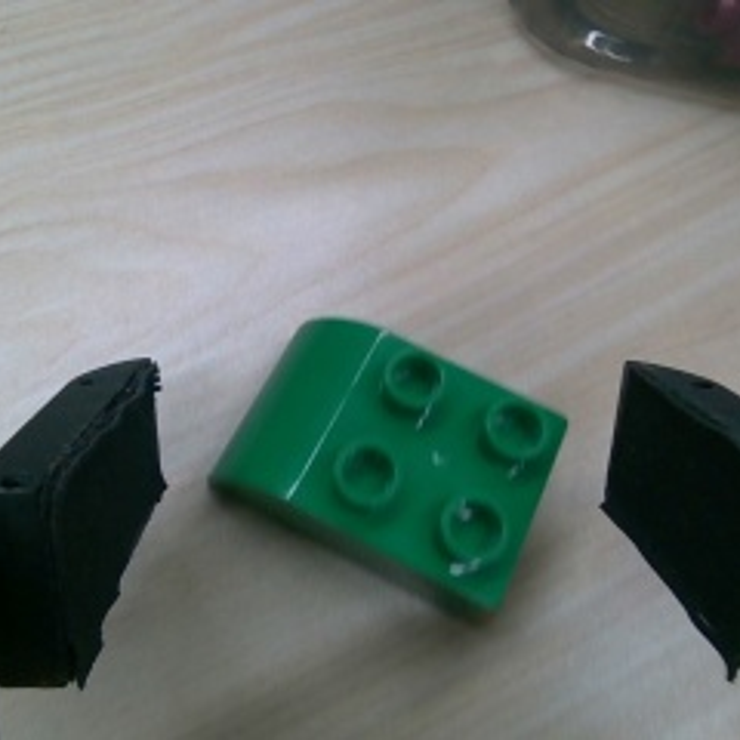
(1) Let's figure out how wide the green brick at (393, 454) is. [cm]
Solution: My estimate is 3.3 cm.
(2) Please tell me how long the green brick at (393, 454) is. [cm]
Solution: It's about 4.7 cm long.
